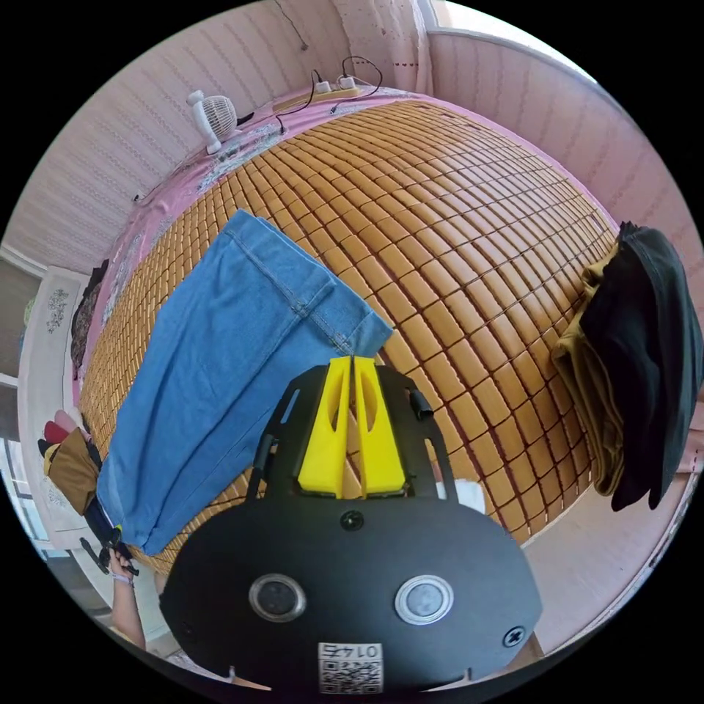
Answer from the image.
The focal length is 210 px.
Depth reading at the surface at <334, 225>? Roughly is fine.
191 mm
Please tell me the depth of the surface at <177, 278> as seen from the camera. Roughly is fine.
245 mm
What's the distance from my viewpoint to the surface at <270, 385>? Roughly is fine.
174 mm
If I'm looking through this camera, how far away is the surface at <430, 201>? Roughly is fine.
176 mm
